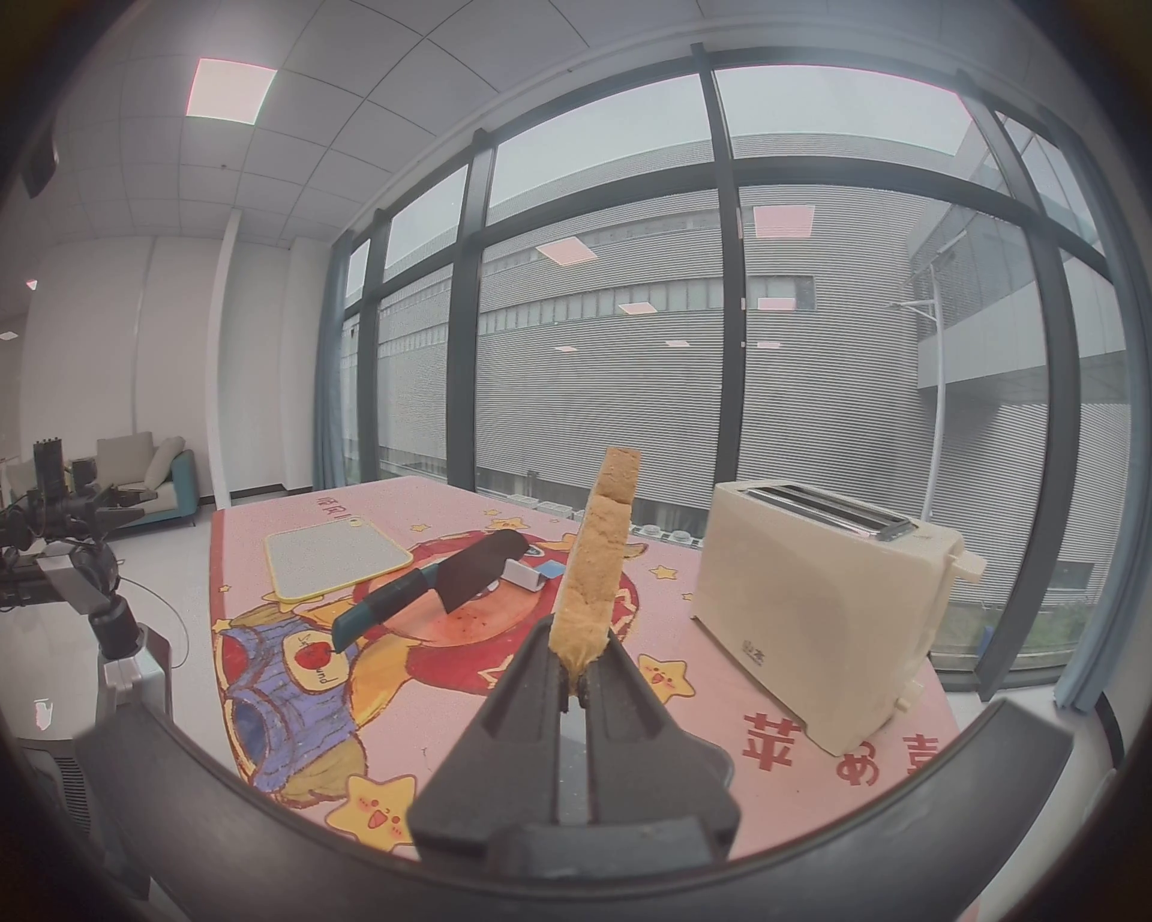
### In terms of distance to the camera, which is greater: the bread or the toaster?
The toaster.

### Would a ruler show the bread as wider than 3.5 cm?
Nope.

